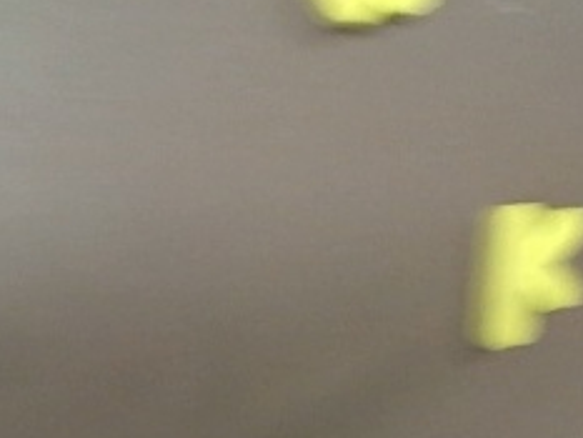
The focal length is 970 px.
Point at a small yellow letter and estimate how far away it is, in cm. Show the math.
Pixel: (524, 281)
Opposite edges: (525, 343), (541, 206)
Apparent span = √((541 - 525)² + (343 - 206)²) = 138 px
True span ≈ 3.3 cm
Distance = focal length · true span / apparent span = 970 · 3.3 / 138 = 23.2 cm
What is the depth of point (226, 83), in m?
0.20
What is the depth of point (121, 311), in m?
0.20
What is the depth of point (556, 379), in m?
0.24
